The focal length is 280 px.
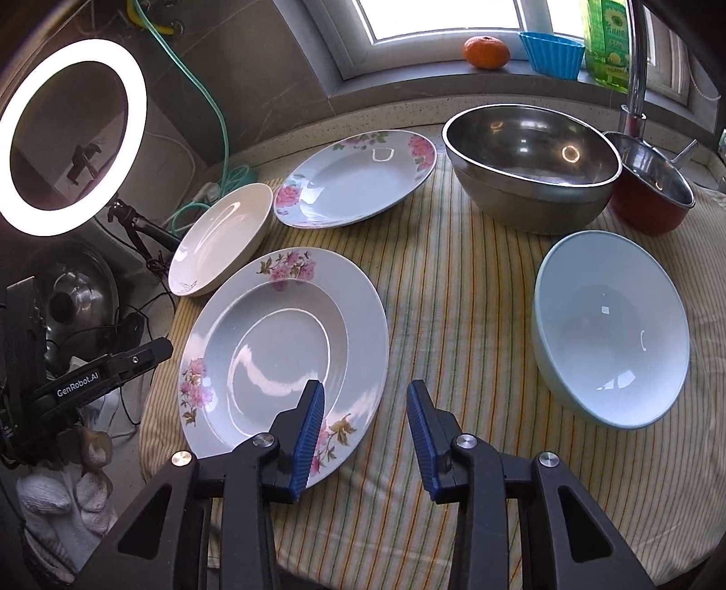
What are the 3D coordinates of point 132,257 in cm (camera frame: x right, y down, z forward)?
(-45.6, -11.5, 40.3)

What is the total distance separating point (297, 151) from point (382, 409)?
0.507 meters

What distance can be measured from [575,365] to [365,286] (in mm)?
149

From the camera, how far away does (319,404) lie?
0.342 feet

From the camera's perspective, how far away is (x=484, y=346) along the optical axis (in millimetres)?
173

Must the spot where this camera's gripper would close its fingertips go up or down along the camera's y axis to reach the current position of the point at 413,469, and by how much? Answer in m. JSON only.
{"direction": "down", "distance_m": 0.059}

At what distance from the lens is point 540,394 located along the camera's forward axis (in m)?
0.146

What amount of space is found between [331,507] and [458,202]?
10.57 inches

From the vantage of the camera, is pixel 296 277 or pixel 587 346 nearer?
pixel 587 346

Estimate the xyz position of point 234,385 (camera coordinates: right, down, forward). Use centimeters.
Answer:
(-11.3, 6.0, 22.1)

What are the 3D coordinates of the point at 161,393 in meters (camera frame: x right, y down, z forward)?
(-0.244, 0.094, 0.265)

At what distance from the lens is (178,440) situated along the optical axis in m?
0.228

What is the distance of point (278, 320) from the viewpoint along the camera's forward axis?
235mm

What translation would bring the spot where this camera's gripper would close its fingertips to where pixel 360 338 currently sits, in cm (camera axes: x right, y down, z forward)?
(-0.3, -2.2, 5.1)

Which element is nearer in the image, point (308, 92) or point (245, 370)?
point (245, 370)

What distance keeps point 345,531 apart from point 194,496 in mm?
136

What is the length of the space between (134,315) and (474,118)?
0.620 meters

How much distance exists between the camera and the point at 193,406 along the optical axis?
0.672 ft

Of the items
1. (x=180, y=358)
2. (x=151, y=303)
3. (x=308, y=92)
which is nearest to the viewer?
(x=180, y=358)

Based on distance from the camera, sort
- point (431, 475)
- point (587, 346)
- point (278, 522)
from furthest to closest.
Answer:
point (278, 522)
point (587, 346)
point (431, 475)

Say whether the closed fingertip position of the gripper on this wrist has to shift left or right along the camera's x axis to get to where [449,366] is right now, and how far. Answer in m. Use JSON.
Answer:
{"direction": "right", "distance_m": 0.055}

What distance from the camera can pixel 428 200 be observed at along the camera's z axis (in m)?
0.248

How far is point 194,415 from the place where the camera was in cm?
20.0

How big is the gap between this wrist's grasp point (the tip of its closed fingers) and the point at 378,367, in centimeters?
3.8

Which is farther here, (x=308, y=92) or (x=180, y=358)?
(x=308, y=92)

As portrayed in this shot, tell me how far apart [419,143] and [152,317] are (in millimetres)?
503

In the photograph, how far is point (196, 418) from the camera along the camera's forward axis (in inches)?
7.81
